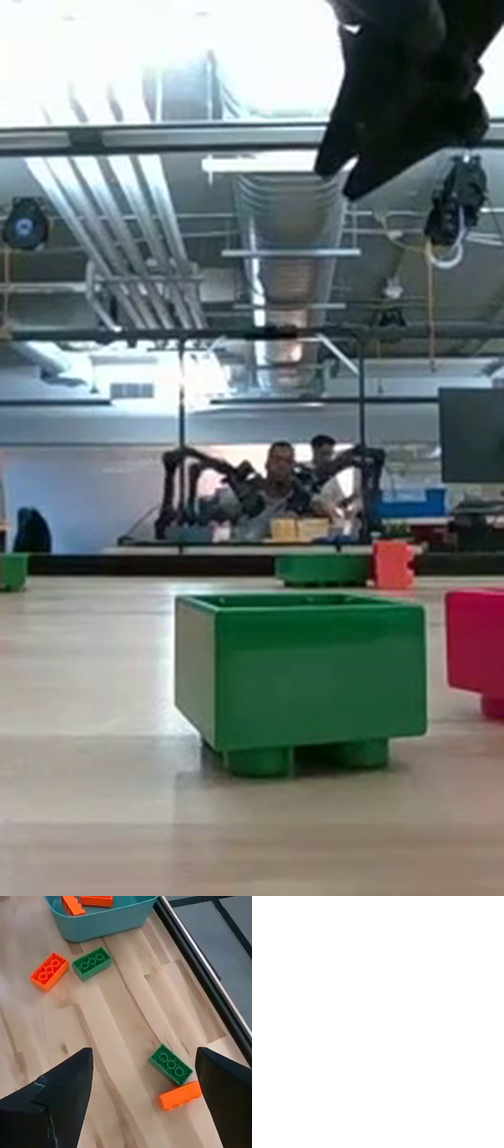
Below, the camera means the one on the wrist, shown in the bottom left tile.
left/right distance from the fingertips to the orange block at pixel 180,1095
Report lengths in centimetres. right: 6.3
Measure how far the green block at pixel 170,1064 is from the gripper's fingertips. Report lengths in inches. 10.2
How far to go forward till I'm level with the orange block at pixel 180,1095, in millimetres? 170
